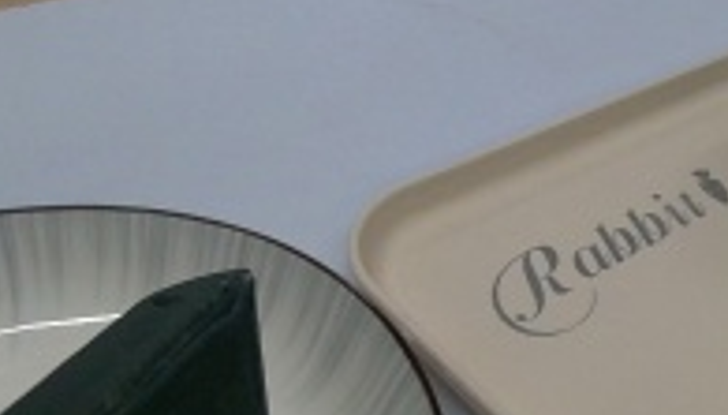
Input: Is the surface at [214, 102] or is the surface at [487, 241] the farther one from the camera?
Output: The surface at [214, 102].
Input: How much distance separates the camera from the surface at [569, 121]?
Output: 10.8 in.
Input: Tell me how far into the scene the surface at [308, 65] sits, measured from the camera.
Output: 13.5 in.
